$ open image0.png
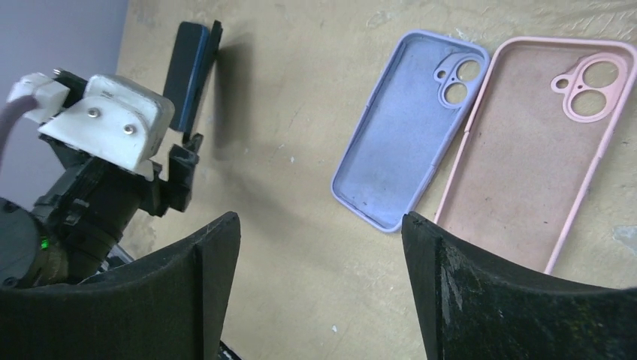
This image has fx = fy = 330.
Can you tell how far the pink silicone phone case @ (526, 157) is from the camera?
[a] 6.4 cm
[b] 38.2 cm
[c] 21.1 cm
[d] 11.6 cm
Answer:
[c] 21.1 cm
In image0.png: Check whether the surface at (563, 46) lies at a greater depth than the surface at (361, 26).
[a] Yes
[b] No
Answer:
[b] No
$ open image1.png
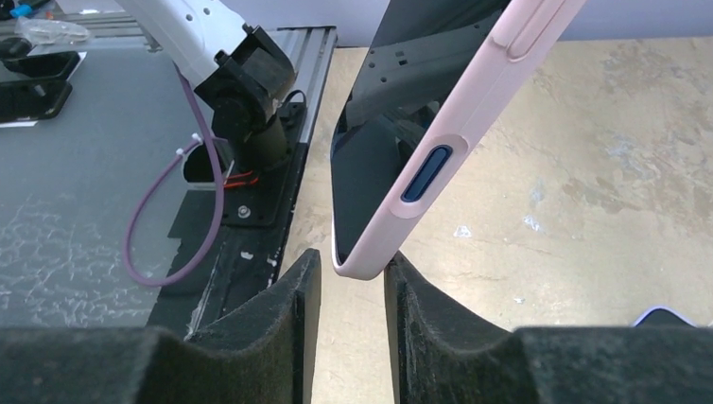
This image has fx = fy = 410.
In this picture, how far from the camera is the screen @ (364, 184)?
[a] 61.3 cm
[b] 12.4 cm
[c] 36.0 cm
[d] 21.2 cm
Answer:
[b] 12.4 cm
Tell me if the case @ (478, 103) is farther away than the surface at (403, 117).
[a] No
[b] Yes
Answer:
[a] No
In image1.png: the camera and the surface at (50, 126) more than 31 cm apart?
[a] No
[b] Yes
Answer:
[b] Yes
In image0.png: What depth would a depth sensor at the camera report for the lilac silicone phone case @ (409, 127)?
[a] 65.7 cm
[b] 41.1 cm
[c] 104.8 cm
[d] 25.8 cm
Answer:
[d] 25.8 cm
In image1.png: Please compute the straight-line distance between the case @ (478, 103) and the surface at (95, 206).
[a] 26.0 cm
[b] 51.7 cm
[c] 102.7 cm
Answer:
[b] 51.7 cm
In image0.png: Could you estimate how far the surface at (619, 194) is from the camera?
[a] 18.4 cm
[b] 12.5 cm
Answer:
[a] 18.4 cm
